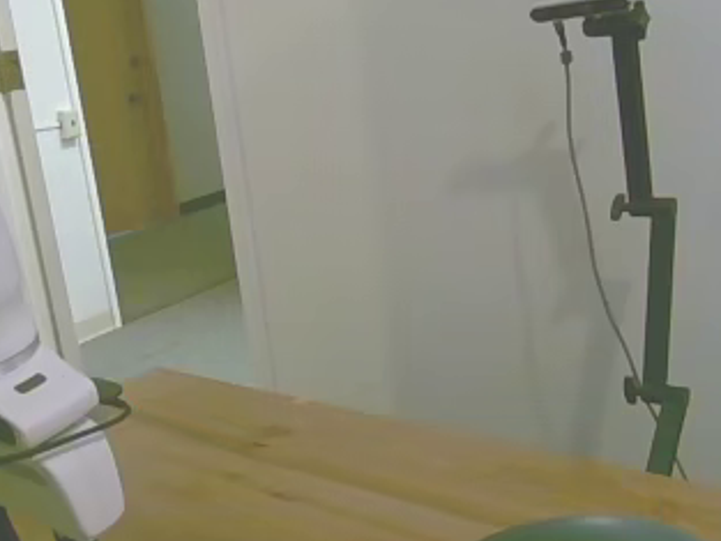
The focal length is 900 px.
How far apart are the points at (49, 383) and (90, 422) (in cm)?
3.8
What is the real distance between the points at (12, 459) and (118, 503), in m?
0.082
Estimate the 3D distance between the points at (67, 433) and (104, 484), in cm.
4.3
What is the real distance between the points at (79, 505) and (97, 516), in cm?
1.8
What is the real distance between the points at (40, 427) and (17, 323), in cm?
7.7
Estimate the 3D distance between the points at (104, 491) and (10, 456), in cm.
7.6
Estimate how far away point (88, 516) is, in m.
0.596
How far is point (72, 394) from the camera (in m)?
0.598
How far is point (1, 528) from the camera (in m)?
0.711
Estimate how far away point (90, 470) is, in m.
0.598
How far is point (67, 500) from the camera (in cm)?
58.8
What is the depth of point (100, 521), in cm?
60.4
